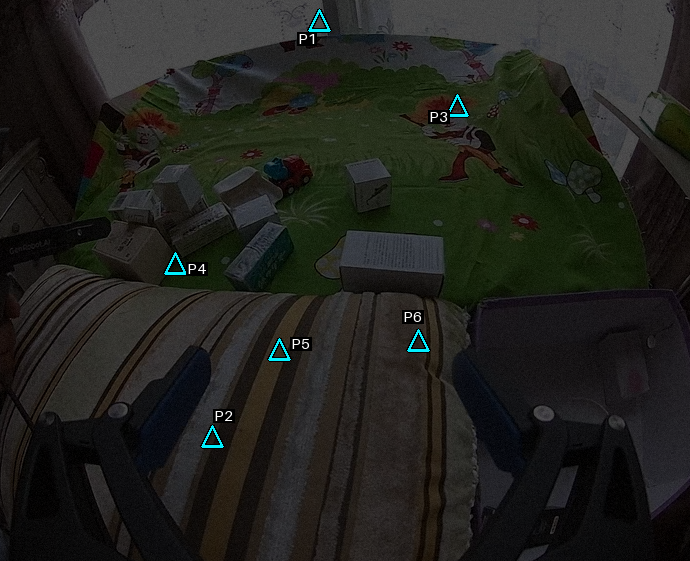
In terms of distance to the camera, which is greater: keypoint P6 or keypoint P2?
keypoint P6
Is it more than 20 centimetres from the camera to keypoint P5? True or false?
false
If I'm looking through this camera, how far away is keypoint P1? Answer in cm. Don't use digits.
fifty-two centimetres
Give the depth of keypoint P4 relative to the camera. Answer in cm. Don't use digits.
thirty-one centimetres
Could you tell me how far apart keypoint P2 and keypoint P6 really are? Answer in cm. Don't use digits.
twelve centimetres
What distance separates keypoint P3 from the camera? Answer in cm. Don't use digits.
forty-five centimetres
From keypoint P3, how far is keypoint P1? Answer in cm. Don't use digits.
forty-two centimetres
